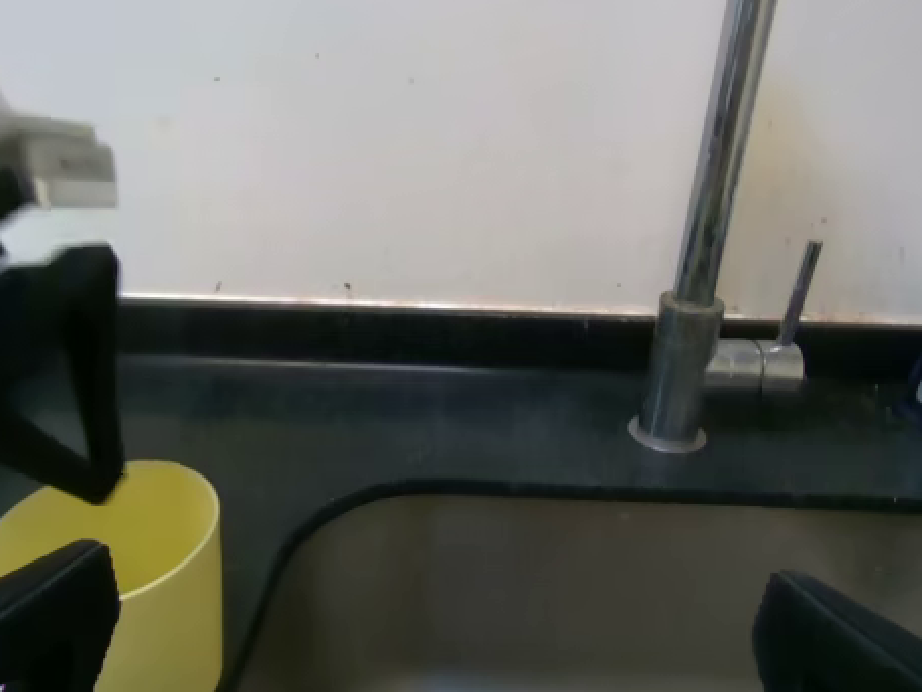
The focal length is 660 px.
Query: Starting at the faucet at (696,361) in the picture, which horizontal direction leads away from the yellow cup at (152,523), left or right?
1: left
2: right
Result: 2
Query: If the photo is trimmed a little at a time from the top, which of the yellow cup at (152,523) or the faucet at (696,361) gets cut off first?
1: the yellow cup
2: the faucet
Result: 2
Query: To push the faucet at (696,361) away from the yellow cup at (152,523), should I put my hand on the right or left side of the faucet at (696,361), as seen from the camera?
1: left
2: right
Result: 1
